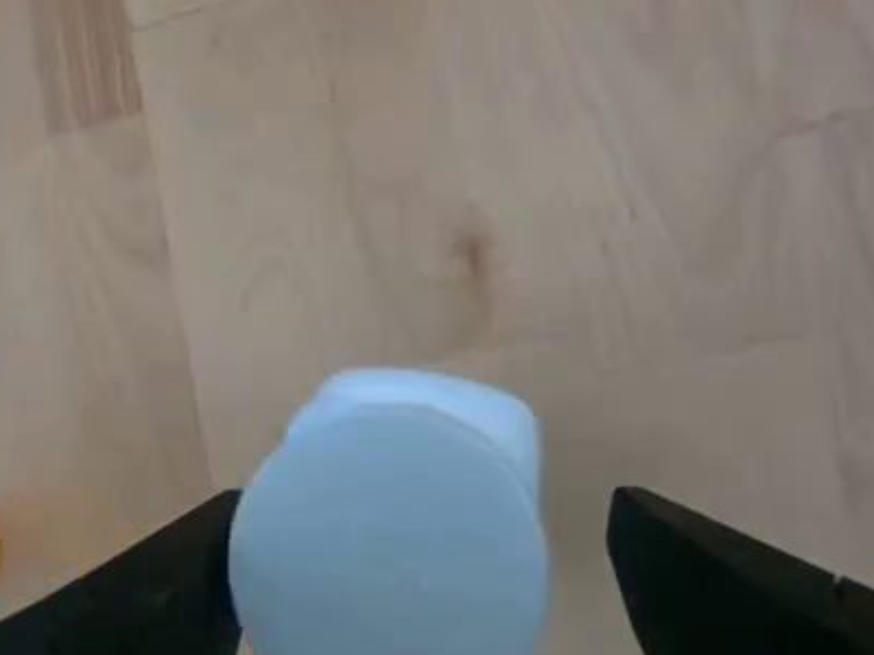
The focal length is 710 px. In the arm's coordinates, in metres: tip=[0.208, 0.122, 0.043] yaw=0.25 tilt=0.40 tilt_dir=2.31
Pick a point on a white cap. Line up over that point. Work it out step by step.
White cap: at (390, 544)
Going straight down, the gripper lands at: (430, 515)
Error right in the picture: about -0.001 m
Error up in the picture: about 0.001 m
Picture right, in the arm's axes = (cos(yaw), sin(yaw)) = (cos(0.25), sin(0.25)) = (0.969, 0.247)
Picture up, in the arm's axes = (-sin(yaw), cos(yaw)) = (-0.247, 0.969)
Move = error right * picture right + error up * picture up = -0.001 * (0.969, 0.247) + 0.001 * (-0.247, 0.969) = (-0.001, 0.001) m
New position = tip + move = (0.208, 0.122) + (-0.001, 0.001) = (0.207, 0.123) m
Length of the move = sqrt((-0.001)^2 + 0.001^2) = 0.001 m
Already lined up (within 0.02 m)? 0.001 < 0.02, so yes
